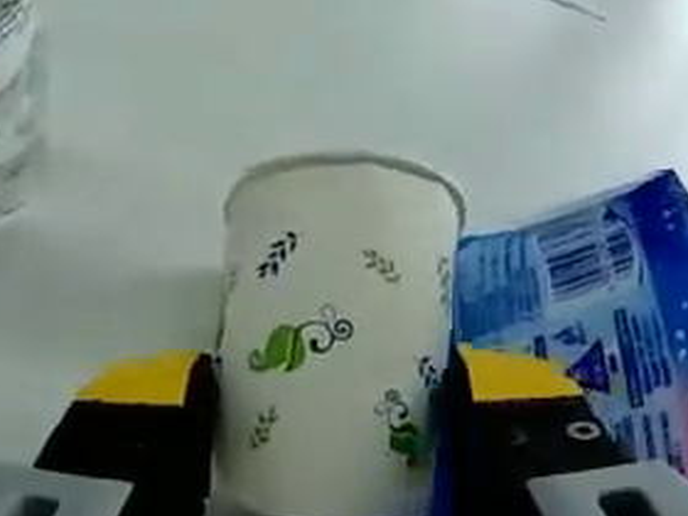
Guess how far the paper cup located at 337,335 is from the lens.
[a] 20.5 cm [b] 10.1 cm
[b] 10.1 cm
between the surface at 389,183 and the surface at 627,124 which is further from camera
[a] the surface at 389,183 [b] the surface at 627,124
[b] the surface at 627,124
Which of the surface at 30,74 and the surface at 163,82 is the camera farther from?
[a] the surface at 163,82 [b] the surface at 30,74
[a] the surface at 163,82
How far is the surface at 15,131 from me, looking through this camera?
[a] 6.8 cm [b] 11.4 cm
[b] 11.4 cm
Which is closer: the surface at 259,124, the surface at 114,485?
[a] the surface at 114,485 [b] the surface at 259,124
[a] the surface at 114,485
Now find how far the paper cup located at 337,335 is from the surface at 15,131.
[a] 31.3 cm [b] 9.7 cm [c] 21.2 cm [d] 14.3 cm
[b] 9.7 cm
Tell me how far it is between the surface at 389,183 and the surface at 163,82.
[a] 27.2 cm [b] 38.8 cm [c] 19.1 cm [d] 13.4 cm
[d] 13.4 cm
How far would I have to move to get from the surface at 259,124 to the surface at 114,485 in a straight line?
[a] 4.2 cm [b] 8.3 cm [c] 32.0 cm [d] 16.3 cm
[d] 16.3 cm
